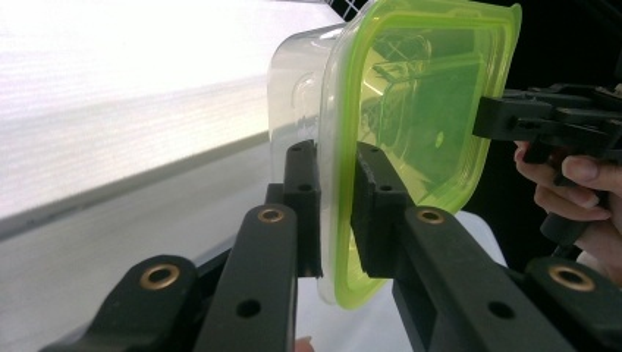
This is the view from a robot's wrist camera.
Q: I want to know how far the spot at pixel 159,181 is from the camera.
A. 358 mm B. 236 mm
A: A. 358 mm
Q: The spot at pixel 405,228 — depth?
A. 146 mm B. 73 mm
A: B. 73 mm
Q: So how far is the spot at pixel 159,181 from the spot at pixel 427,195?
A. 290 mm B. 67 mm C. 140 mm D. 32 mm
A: A. 290 mm
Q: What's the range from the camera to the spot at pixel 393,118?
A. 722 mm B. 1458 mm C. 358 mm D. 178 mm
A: D. 178 mm
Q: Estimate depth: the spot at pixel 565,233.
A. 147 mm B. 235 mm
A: B. 235 mm
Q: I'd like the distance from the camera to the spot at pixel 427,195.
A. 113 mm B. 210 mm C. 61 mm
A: B. 210 mm
